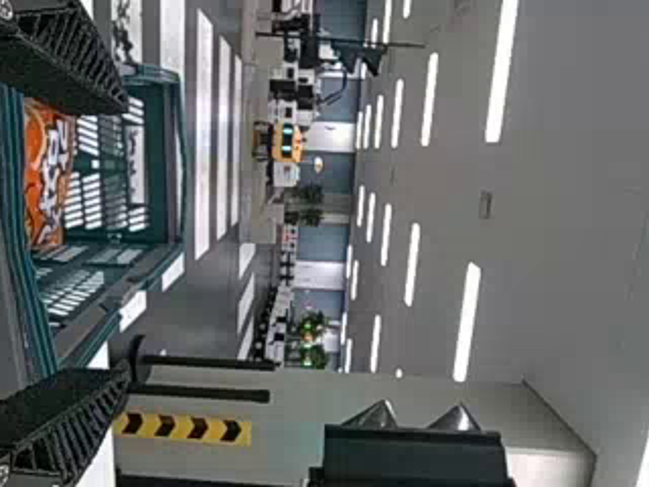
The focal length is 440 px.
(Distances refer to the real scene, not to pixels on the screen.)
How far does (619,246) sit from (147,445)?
2811 mm

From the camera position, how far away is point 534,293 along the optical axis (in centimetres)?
324.2

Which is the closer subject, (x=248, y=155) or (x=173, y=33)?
(x=173, y=33)

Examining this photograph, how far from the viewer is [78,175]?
0.489 metres

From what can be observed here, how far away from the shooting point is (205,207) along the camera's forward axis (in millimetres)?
4359

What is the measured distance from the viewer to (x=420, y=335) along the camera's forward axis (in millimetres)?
6018

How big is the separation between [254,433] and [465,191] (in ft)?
10.968

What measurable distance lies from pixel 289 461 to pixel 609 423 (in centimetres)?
172.5

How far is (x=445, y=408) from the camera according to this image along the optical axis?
284.1cm

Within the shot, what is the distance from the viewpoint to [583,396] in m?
2.634

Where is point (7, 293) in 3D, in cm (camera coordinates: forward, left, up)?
(22.3, 17.1, -2.7)

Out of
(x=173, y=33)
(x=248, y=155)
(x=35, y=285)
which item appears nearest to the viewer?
(x=35, y=285)

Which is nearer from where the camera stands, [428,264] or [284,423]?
[284,423]

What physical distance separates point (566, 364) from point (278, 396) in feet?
5.903

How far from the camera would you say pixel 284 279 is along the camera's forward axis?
10.951 m

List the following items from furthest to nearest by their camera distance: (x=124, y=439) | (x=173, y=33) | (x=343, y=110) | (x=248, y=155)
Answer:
(x=343, y=110)
(x=248, y=155)
(x=173, y=33)
(x=124, y=439)

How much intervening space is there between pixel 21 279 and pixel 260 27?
6.697 meters

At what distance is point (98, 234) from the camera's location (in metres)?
0.503

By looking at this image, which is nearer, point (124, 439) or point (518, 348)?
point (124, 439)

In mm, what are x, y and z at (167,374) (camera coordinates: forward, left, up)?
(3007, 1104, -919)

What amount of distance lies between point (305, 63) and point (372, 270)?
15.291 feet

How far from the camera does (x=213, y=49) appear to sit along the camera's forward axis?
4.293m

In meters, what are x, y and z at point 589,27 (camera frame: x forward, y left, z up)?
(2.799, -1.618, 1.330)
